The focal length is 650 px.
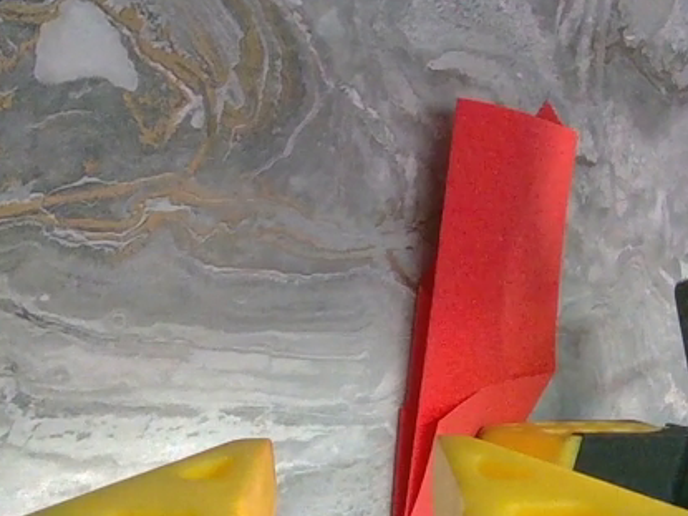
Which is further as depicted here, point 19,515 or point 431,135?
point 431,135

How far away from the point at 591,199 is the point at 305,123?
166mm

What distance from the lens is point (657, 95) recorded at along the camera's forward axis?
0.32m

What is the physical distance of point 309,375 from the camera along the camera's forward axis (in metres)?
0.19

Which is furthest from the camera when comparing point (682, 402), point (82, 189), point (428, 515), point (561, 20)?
point (682, 402)

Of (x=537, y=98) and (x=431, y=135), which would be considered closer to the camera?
(x=431, y=135)

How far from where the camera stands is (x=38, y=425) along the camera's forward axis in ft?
0.45

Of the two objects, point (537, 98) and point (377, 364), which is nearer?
point (377, 364)

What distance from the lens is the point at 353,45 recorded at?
181 mm

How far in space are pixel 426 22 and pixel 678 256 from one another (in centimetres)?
24.4

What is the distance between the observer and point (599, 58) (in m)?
0.28

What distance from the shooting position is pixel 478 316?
0.23 meters

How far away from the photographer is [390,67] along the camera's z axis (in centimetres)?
19.2

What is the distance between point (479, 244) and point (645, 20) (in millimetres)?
165

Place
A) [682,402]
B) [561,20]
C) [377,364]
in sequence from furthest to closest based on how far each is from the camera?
[682,402], [561,20], [377,364]

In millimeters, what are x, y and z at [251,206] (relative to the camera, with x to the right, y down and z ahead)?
(-24, -13, 165)

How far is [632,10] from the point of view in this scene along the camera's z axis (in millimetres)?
293

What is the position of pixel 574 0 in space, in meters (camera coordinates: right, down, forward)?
(0.093, -0.104, 0.258)

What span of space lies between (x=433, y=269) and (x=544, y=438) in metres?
0.07

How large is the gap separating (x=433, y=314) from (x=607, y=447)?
7.2 centimetres

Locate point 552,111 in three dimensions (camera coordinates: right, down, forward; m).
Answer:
(0.082, -0.057, 0.253)

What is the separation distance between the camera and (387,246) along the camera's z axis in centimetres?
20.2

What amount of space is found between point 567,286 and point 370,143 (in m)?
0.14
